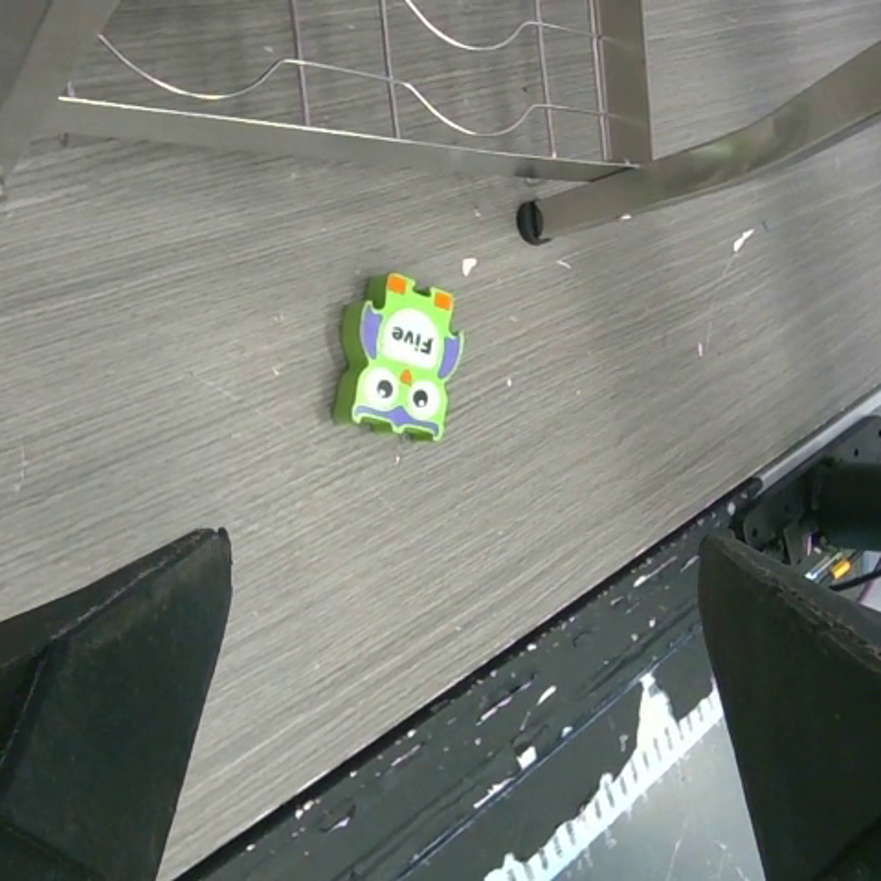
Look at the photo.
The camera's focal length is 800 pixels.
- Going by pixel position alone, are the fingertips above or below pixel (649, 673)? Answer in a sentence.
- In the photo, the fingertips are above pixel (649, 673).
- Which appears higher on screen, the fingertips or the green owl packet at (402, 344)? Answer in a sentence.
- In the 2D image, the green owl packet at (402, 344) appears higher than the fingertips.
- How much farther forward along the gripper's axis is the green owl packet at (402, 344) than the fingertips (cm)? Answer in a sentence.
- Only counting the approach direction, the green owl packet at (402, 344) is forward of the fingertip plane by 18.0 cm.
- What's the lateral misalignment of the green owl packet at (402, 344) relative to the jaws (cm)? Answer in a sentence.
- The horizontal offset in the image from the tool tip to the green owl packet at (402, 344) is 3.0 cm to the left.
